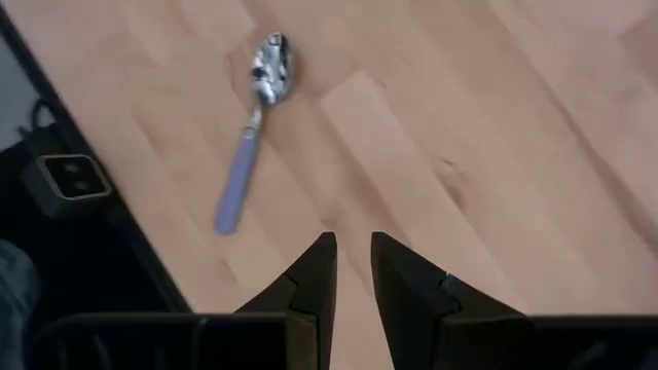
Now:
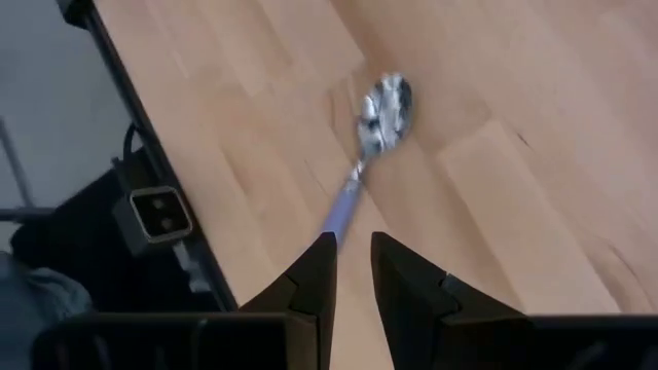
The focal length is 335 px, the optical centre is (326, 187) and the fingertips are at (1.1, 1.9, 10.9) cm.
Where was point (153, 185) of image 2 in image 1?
[65, 153]
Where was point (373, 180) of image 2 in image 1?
[269, 127]
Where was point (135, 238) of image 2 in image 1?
[47, 200]
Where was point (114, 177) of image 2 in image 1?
[21, 147]
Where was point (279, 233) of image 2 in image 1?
[193, 186]
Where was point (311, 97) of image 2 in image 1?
[211, 59]
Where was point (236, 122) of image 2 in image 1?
[145, 89]
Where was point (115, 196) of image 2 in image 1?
[23, 166]
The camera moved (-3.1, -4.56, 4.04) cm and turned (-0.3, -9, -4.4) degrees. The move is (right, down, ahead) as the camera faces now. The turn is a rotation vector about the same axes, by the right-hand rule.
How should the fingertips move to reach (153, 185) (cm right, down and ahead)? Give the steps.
Match in image 1: (65, 153)
Lens distortion: small
Without the rotation = (65, 153) rotated by (0.3, 9, 4.4) degrees = (144, 139)
Disparity in y = 139 - 185 = -46 px
Pixels from centre = 139 - 187 = -48 px
Depth = (focal length * move down - pixels from centre * move ahead) / disparity = (335 * (-4.56) - (-48) * 4.04) / (-46) = (-1527.6 - (-193.92)) / (-46) = -1333.68 / (-46) = 29.0 cm
Right of the camera = (x - centre x) * depth / focal length = (153 - 326) * 29.0 / 335 = -15.0 cm
Down from the camera = (y - centre y) * depth / focal length = (185 - 187) * 29.0 / 335 = -0.2 cm
From the fingertips = (right, down, depth) - fingertips = (-15.0, -0.2, 29.0) - (1.1, 1.9, 10.9) = (-16.1, -2.1, 18.1) cm
Between the fingers? no
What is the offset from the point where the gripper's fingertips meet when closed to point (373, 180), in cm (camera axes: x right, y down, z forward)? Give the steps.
Match in image 1: (269, 127)
Lens distortion: small
Without the rotation = (269, 127) rotated by (0.3, 9, 4.4) degrees = (327, 124)
Disparity in y = 124 - 180 = -56 px
Pixels from centre = 124 - 187 = -63 px
Depth = (focal length * move down - pixels from centre * move ahead) / disparity = (335 * (-4.56) - (-63) * 4.04) / (-56) = (-1527.6 - (-254.52)) / (-56) = -1273.08 / (-56) = 22.7 cm
Right of the camera = (x - centre x) * depth / focal length = (373 - 326) * 22.7 / 335 = 3.2 cm
Down from the camera = (y - centre y) * depth / focal length = (180 - 187) * 22.7 / 335 = -0.5 cm
From the fingertips = (right, down, depth) - fingertips = (3.2, -0.5, 22.7) - (1.1, 1.9, 10.9) = (2.1, -2.4, 11.8) cm
Between the fingers? no
